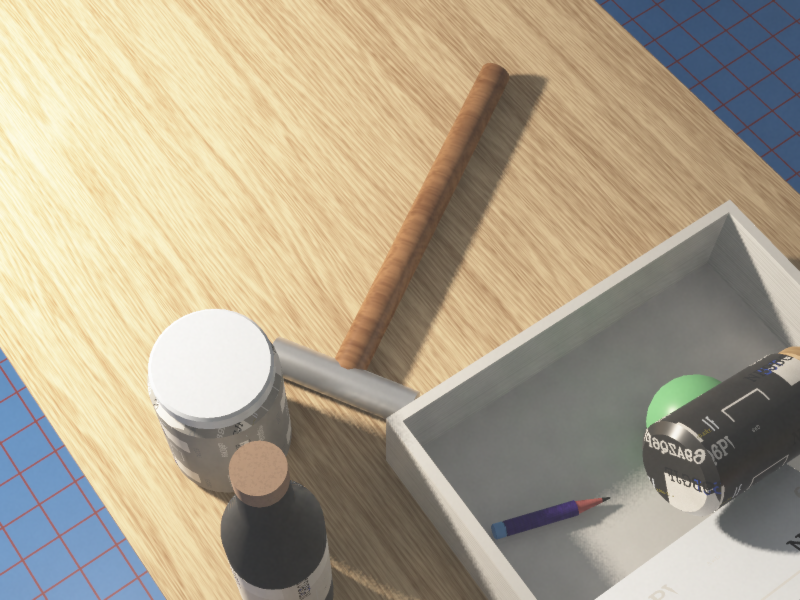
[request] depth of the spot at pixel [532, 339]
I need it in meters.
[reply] The camera is 0.863 meters from the spot at pixel [532, 339].
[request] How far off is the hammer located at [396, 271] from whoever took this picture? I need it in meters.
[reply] It's 0.941 meters away.
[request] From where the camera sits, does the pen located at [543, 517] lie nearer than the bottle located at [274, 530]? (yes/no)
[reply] No
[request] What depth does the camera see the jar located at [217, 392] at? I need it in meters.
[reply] Close to 0.787 meters.
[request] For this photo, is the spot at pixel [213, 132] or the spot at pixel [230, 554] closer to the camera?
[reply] The spot at pixel [230, 554].
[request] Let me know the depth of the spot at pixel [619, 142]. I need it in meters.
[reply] Roughly 1.030 meters.
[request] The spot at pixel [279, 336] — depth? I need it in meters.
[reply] 0.943 meters or so.
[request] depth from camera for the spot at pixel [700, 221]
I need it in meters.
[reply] 0.906 meters, roughly.
